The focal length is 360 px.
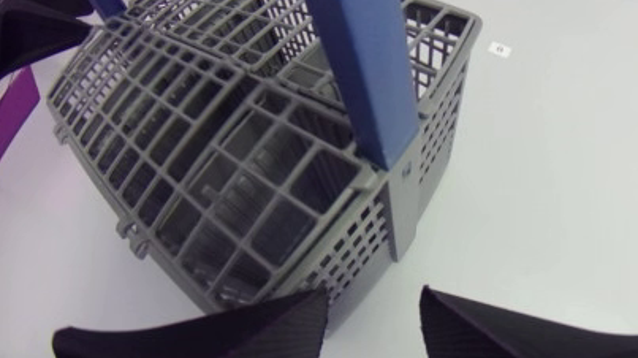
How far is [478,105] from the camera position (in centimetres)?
24.5

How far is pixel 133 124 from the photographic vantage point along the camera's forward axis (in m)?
0.15

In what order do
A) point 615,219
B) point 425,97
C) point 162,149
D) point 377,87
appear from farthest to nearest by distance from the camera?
1. point 615,219
2. point 162,149
3. point 425,97
4. point 377,87

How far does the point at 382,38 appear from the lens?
7.2cm

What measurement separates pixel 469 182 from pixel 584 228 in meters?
0.09

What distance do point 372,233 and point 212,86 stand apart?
0.09 meters

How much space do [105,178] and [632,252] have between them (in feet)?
0.99

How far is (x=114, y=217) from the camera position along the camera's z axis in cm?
28.1

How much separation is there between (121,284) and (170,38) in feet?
0.63

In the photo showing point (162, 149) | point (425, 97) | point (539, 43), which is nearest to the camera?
point (425, 97)

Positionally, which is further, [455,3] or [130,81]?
[455,3]

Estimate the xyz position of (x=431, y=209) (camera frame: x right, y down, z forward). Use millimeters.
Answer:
(70, 19, 218)

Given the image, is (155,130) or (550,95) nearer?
(155,130)

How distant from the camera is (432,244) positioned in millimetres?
207

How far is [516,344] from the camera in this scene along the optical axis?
0.05 meters

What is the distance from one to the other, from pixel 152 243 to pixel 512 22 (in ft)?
1.09

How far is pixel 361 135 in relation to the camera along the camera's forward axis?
0.10 metres

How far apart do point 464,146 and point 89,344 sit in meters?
0.24

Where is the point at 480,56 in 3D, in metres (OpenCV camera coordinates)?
(0.131, -0.105, 0.267)

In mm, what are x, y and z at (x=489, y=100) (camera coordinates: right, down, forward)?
(126, -61, 245)

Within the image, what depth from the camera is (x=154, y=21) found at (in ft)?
0.59

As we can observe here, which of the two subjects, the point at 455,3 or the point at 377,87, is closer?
the point at 377,87

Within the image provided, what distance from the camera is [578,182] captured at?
0.20 metres
